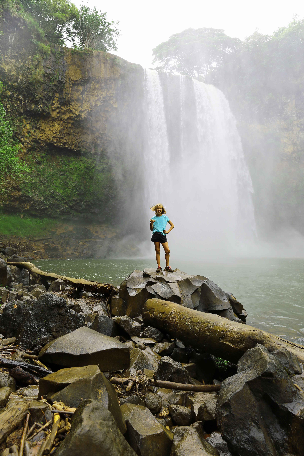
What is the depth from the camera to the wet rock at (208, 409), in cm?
175.8
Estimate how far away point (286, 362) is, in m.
1.86
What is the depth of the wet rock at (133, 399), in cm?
192.9
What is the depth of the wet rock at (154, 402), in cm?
195.6
